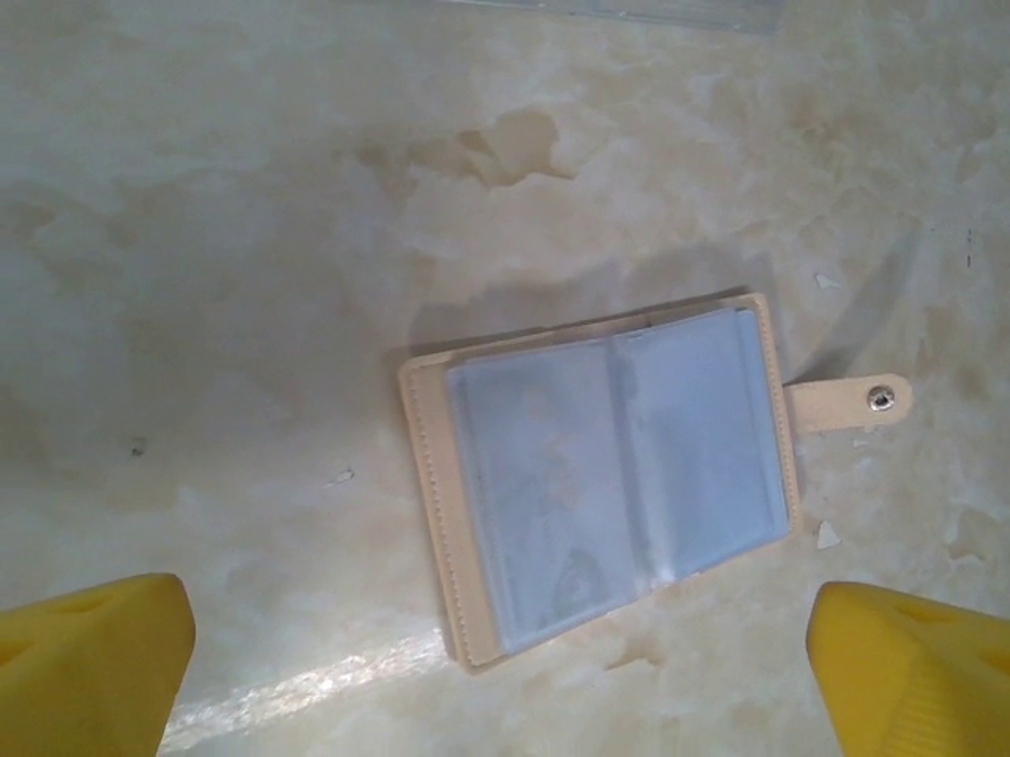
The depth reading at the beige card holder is 21 cm.
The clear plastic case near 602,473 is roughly 9 cm across.
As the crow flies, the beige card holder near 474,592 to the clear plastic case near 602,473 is 6 cm.
